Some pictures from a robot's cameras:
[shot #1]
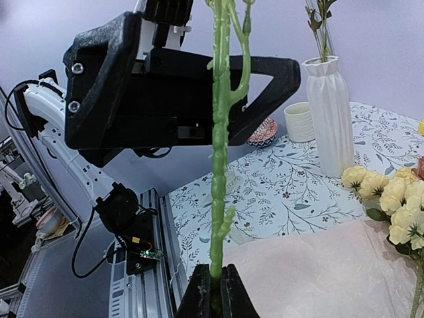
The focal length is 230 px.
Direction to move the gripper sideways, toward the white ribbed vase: right.
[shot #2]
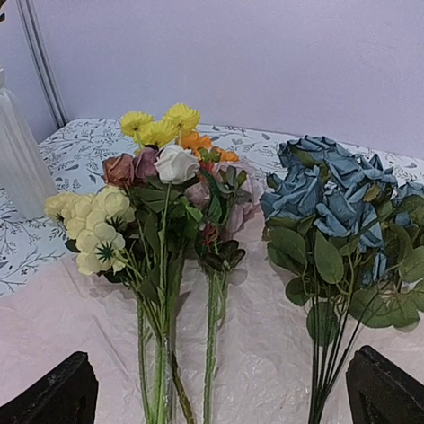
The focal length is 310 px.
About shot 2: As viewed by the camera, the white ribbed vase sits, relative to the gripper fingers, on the left.
